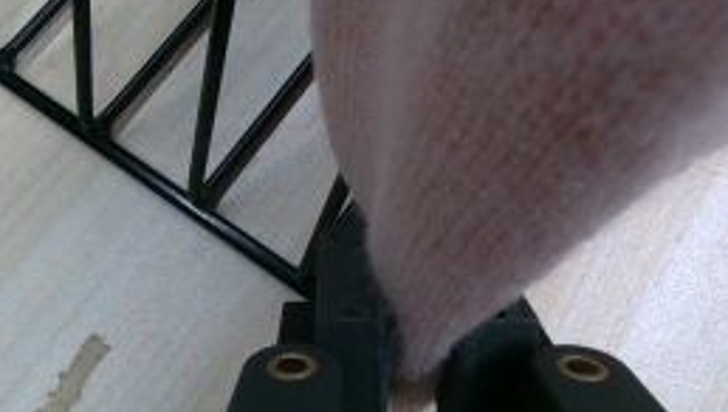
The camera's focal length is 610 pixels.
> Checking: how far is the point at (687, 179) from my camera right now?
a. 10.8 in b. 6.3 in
b.
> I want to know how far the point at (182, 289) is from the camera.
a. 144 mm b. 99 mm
a.
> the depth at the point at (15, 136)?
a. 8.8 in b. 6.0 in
b.
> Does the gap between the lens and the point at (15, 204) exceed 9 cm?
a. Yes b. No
a.
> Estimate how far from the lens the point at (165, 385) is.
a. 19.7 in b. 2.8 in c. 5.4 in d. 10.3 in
c.
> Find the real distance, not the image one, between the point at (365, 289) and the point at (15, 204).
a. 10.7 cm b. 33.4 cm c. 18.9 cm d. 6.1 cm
a.
